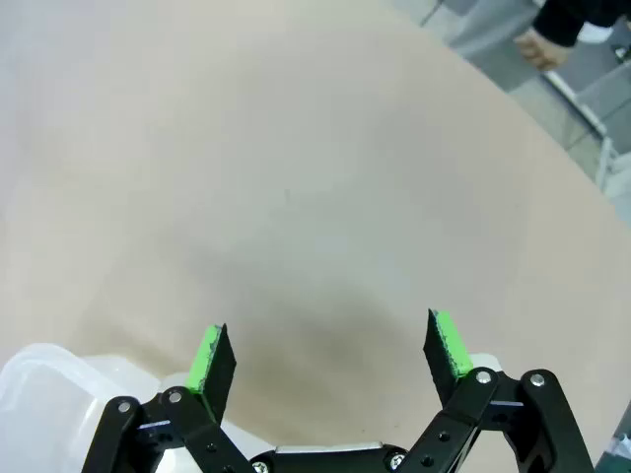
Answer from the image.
The estimated depth of the spot at pixel (x=605, y=122) from the camera is 50.5 inches.
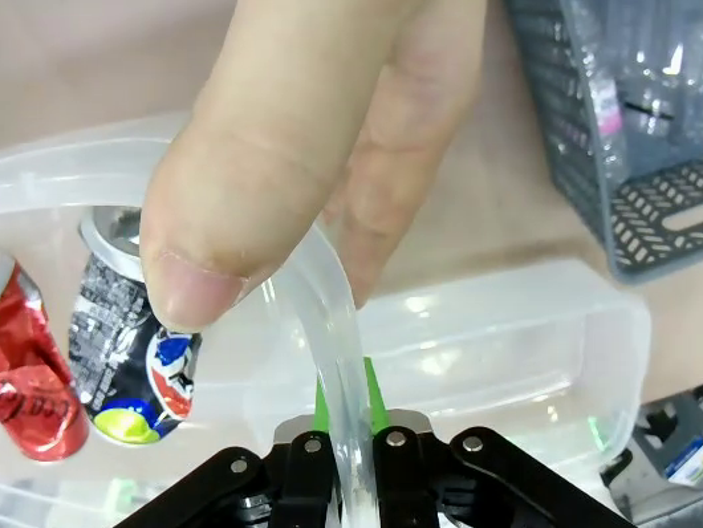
The estimated depth of the spot at pixel (x=641, y=350) from the camera is 13.1 inches.
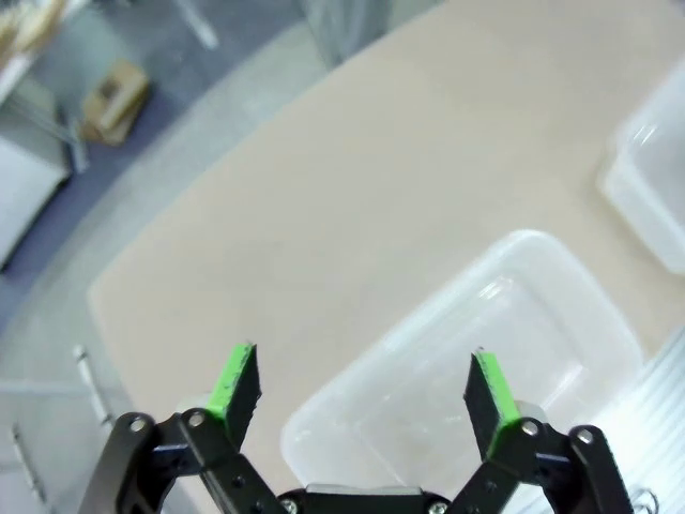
The estimated depth of the spot at pixel (x=607, y=222) from the camera is 15.6 inches.
